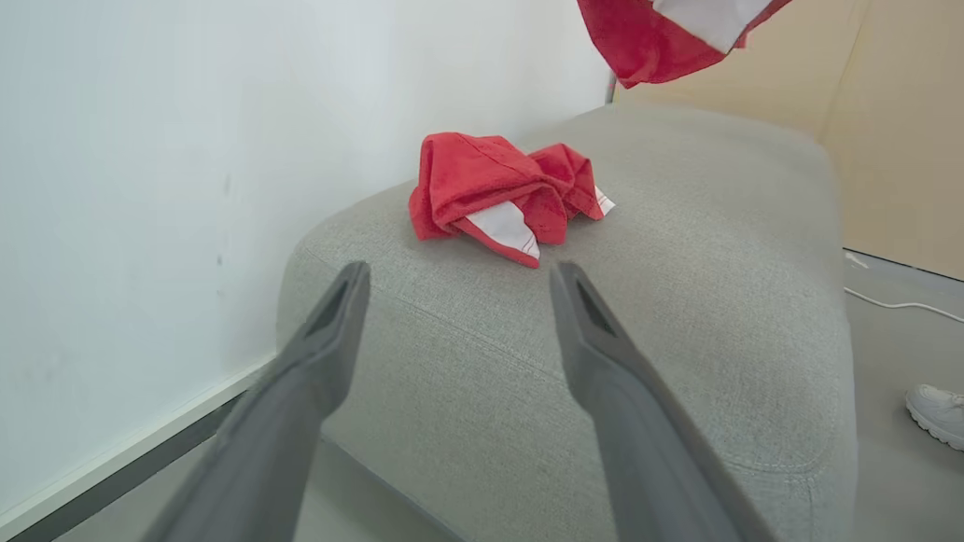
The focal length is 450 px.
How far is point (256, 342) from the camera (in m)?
0.653
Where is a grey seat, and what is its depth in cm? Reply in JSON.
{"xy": [710, 256], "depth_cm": 44.1}
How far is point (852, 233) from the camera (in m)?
1.226
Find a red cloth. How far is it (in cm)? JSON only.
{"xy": [482, 178], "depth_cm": 41.1}
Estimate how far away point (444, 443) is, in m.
0.394
